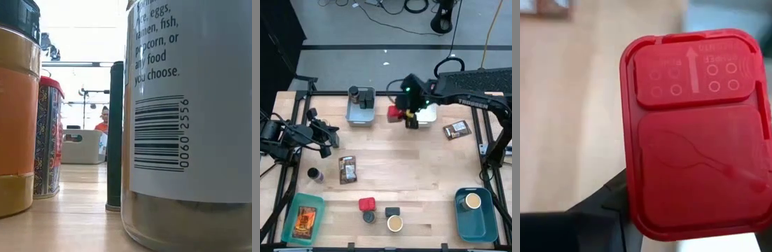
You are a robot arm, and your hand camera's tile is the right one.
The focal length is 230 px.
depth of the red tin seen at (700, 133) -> about 6.9 centimeters
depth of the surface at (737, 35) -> about 7.2 centimeters
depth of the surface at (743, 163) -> about 6.7 centimeters
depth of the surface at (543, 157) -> about 28.0 centimeters
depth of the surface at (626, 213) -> about 6.4 centimeters
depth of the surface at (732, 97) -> about 6.9 centimeters
